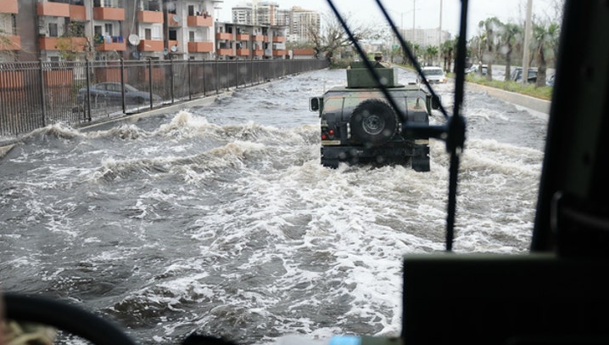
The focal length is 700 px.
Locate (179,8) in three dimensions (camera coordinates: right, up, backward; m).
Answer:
(-13.50, 17.71, -75.86)

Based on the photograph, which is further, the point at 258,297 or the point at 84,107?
the point at 84,107

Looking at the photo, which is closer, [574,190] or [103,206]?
[574,190]

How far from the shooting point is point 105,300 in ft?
22.5

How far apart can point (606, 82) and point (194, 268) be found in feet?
22.7

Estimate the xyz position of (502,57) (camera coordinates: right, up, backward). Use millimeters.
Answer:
(17016, 9874, -60399)

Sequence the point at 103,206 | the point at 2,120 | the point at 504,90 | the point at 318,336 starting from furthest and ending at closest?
the point at 504,90
the point at 2,120
the point at 103,206
the point at 318,336

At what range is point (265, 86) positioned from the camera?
52.3 m

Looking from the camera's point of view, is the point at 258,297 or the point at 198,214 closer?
the point at 258,297

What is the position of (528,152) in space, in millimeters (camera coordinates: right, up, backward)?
(5692, 506, -17829)

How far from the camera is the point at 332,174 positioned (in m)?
13.3

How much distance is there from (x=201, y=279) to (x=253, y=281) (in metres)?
0.56

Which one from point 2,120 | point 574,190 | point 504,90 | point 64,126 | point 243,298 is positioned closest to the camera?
point 574,190

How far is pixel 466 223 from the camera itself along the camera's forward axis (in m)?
10.3

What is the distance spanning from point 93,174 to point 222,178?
2.58 m

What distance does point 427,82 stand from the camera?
2169 millimetres

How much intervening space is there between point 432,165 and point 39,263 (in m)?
8.85

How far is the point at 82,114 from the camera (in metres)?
21.8

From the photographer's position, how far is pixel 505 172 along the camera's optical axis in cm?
1446

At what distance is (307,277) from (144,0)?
2575 inches

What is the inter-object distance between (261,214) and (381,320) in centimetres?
473

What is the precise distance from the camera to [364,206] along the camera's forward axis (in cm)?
1133

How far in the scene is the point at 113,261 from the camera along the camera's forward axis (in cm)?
826
